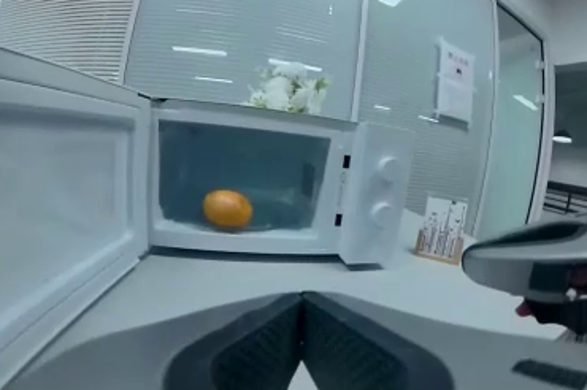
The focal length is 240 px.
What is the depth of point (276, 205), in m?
0.432
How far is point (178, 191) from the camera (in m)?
0.399
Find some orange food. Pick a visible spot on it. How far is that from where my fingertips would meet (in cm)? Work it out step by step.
Where the fingertips would meet: pixel (314, 287), depth ≈ 11.0 cm
Orange food: pixel (227, 208), depth ≈ 37.8 cm
Ahead = object depth − fingertip depth = 37.8 − 11.0 = 26.8 cm
Right of the fingertips ≈ -12.2 cm
Down from the fingertips ≈ -0.3 cm
Distance = √(ahead² + right² + down²) = √(26.8² + (-12.2)² + (-0.3)²) = 29.4 cm
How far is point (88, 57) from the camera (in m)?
0.811
